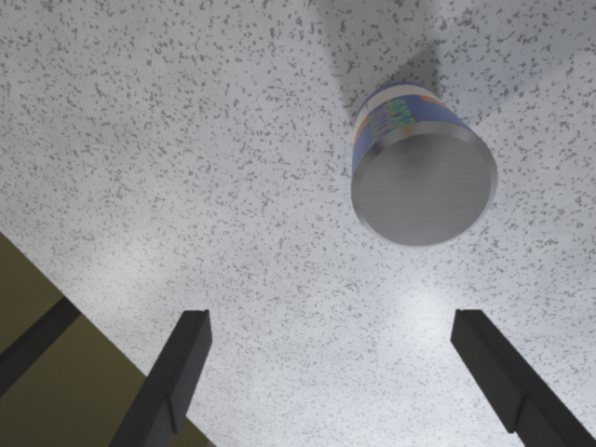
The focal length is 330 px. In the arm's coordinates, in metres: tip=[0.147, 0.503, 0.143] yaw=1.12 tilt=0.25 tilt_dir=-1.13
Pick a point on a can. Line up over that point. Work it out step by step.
Can: pixel (418, 169)
Where the gripper would land: (348, 143)
Error right in the image ≈ 0.032 m
Error up in the image ≈ 0.028 m (measured parallel to the ground, though from here the point appears below the landing spot)
Image right, in the arm's axes = (cos(yaw), sin(yaw)) = (cos(1.12), sin(1.12)) = (0.436, 0.900)
Image up, in the arm's axes = (-sin(yaw), cos(yaw)) = (-0.900, 0.436)
Move = error right · image right + error up · image up = 0.032 · (0.436, 0.900) + 0.028 · (-0.900, 0.436) = (-0.011, 0.041) m
New position = tip + move = (0.147, 0.503) + (-0.011, 0.041) = (0.136, 0.544) m
Length of the move = √((-0.011)² + 0.041²) = 0.042 m
Lined up already (within 0.02 m)? 0.042 ≥ 0.02, so no
